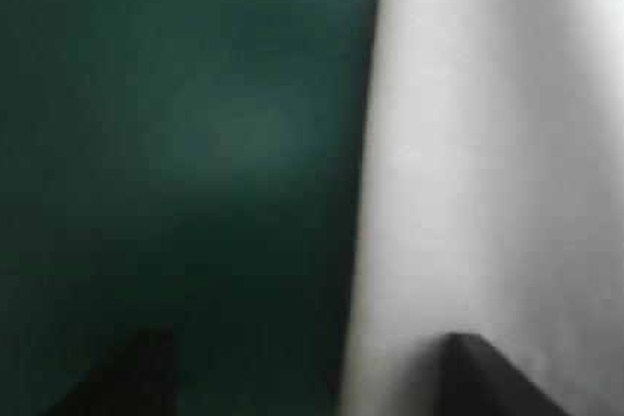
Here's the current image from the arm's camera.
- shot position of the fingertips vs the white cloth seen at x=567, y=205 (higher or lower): lower
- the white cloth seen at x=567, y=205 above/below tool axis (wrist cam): 30 millimetres up
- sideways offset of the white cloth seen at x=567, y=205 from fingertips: 41 millimetres right
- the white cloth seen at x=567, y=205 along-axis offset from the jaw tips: 7 millimetres
